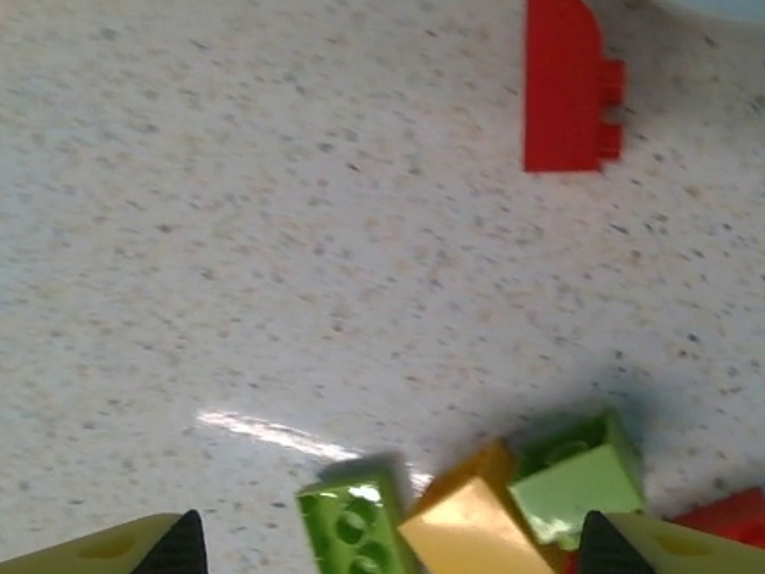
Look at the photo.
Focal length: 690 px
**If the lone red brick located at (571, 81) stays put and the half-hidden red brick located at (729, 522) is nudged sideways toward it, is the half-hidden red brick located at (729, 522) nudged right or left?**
left

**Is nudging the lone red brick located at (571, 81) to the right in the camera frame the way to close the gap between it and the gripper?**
no

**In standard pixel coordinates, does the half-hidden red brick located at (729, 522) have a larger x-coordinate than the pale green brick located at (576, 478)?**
yes

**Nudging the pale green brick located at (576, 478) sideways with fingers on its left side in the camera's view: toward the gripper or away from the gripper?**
away from the gripper

